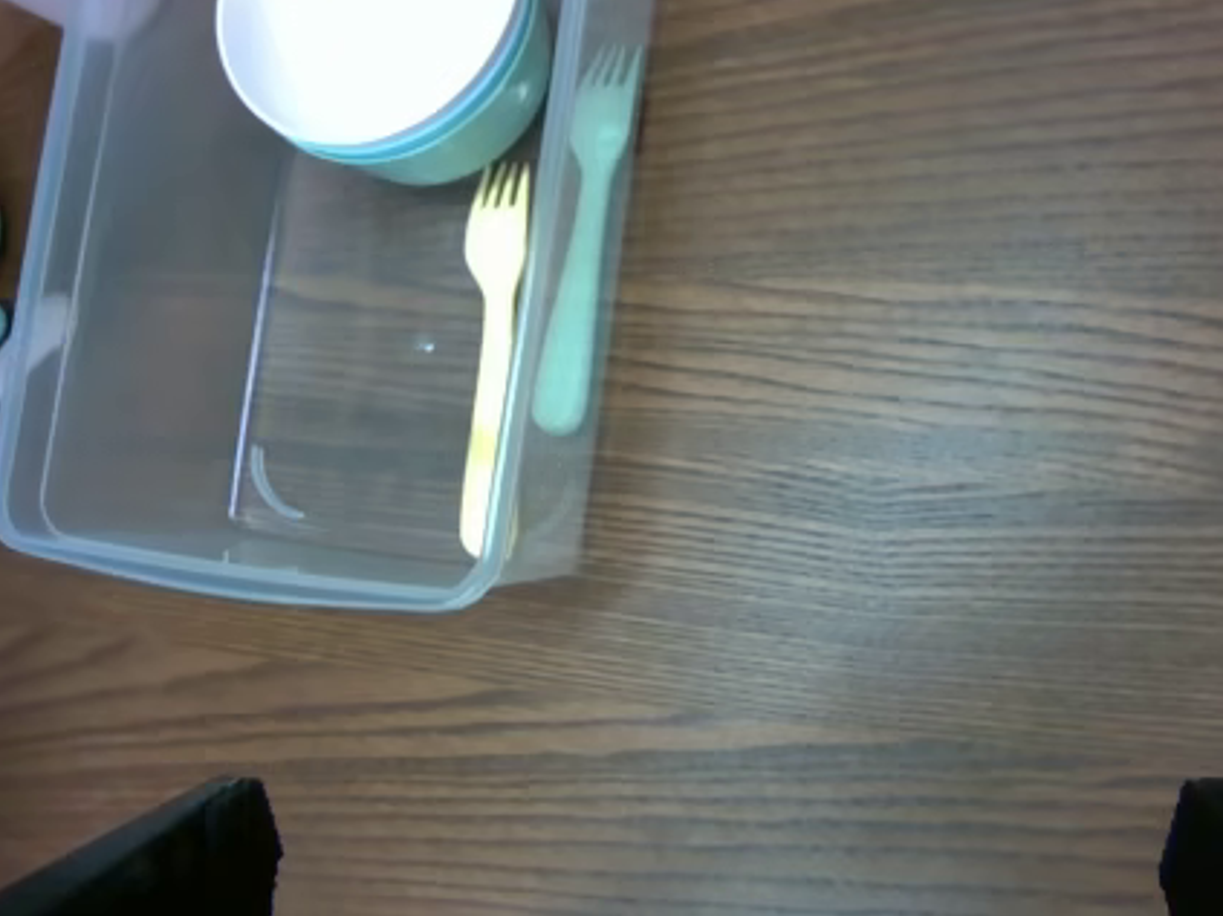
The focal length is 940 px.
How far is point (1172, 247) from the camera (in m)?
0.326
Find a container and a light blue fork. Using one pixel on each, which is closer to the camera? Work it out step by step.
Container: at (235, 434), depth ≈ 40.1 cm
Light blue fork: at (608, 91), depth ≈ 33.6 cm
Comparison: 33.6 < 40.1
Closer to the camera: light blue fork
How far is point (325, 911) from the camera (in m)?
0.371
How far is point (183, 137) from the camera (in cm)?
35.8
